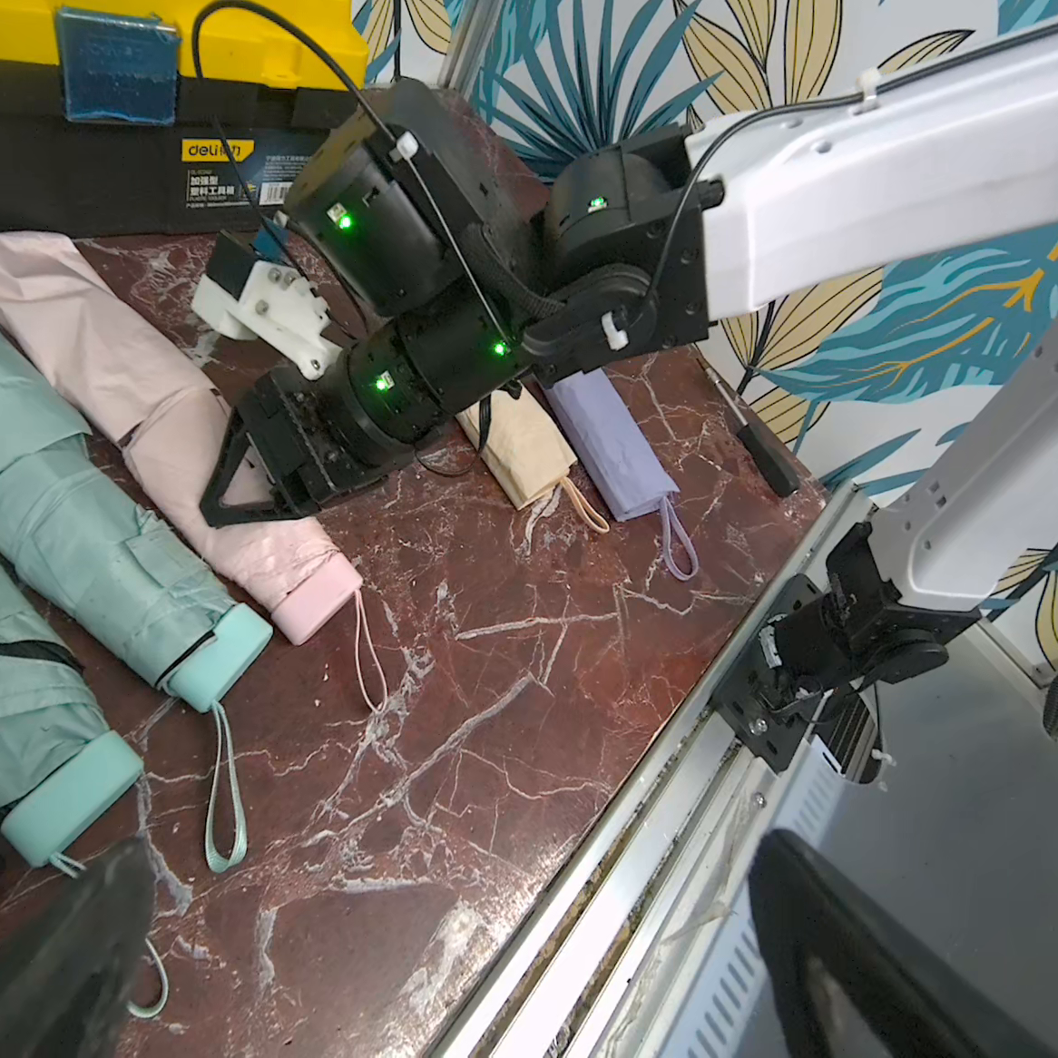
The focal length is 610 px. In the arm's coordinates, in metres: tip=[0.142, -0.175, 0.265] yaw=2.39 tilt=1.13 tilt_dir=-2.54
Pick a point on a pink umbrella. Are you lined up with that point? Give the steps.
Pink umbrella: pixel (259, 559)
Spot straight below the gripper: (226, 933)
Gap right in the image ≈ -0.020 m (as if seen from straight overhead; perspective puts the point's pixel right of the landing spot)
Gap up in the image ≈ 0.168 m
Image right, in the arm's axes = (cos(yaw), sin(yaw)) = (cos(2.39), sin(2.39)) = (-0.731, 0.683)
Image up, in the arm's axes = (-sin(yaw), cos(yaw)) = (-0.683, -0.731)
Move = gap right · image right + gap up · image up = -0.020 · (-0.731, 0.683) + 0.168 · (-0.683, -0.731) = (-0.100, -0.136) m
Goal = tip + move = (0.142, -0.175) + (-0.100, -0.136) = (0.042, -0.311) m
Distance to move = √((-0.100)² + (-0.136)²) = 0.169 m
Lined up (within 0.02 m)? 0.169 ≥ 0.02, so no
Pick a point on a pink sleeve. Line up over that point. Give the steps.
Pink sleeve: pixel (54, 319)
Spot straight below the gripper: (226, 933)
Gap right in the image ≈ -0.169 m
Gap up in the image ≈ 0.299 m
Image right, in the arm's axes = (cos(yaw), sin(yaw)) = (cos(2.39), sin(2.39)) = (-0.731, 0.683)
Image up, in the arm's axes = (-sin(yaw), cos(yaw)) = (-0.683, -0.731)
Move = gap right · image right + gap up · image up = -0.169 · (-0.731, 0.683) + 0.299 · (-0.683, -0.731) = (-0.081, -0.334) m
Goal = tip + move = (0.142, -0.175) + (-0.081, -0.334) = (0.061, -0.509) m
Distance to move = √((-0.081)² + (-0.334)²) = 0.344 m
Lined up already (within 0.02 m)? 0.344 ≥ 0.02, so no
